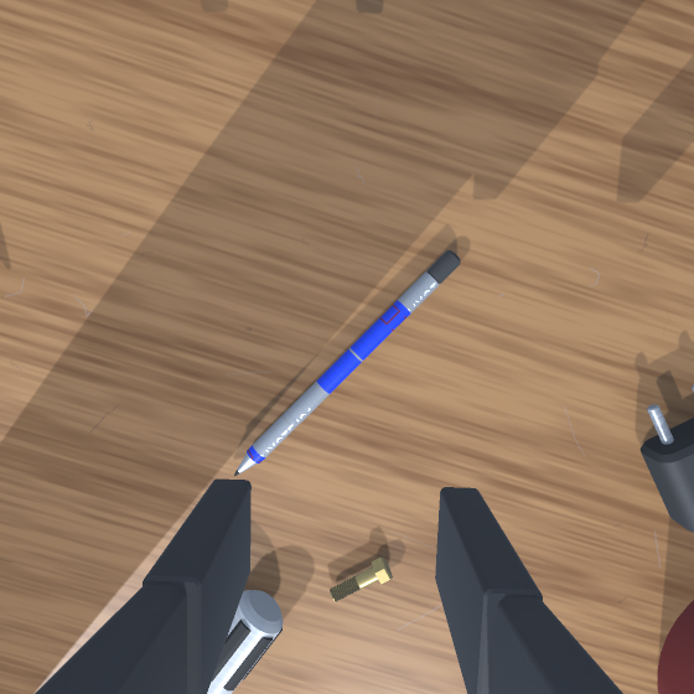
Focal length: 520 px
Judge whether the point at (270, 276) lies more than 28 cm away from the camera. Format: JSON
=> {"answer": false}
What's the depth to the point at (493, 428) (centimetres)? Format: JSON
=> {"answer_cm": 21.6}
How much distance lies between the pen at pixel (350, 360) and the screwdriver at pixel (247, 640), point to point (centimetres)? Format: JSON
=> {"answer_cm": 11.7}
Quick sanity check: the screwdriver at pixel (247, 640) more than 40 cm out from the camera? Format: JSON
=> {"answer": false}
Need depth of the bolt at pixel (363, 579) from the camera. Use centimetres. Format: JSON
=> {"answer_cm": 21.6}
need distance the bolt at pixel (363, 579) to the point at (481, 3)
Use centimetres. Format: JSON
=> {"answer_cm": 23.1}
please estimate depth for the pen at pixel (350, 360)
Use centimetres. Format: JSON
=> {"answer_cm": 20.4}
